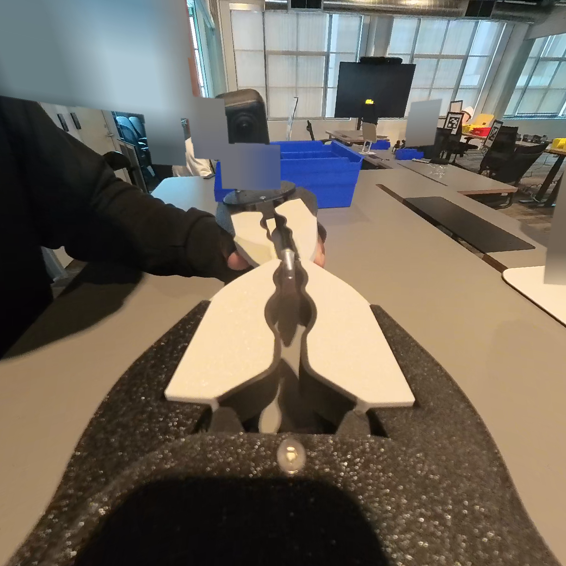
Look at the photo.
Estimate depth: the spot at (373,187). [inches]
Around 25.7 in.
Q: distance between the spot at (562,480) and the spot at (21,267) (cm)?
Around 48.9 cm.
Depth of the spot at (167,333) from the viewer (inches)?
Around 3.2 in.
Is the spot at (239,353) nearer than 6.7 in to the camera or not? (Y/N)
Y.
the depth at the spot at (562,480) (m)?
Around 0.162 m.
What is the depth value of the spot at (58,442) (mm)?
Around 189 mm.
